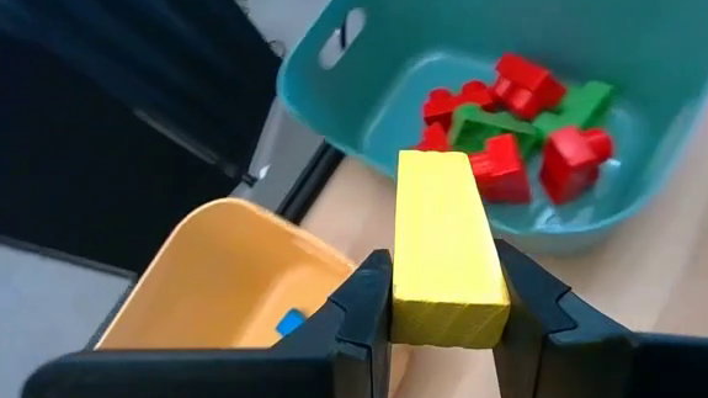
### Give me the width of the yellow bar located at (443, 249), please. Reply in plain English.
2.3 centimetres, roughly.

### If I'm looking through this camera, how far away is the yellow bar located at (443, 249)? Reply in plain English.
About 9.0 centimetres from the camera.

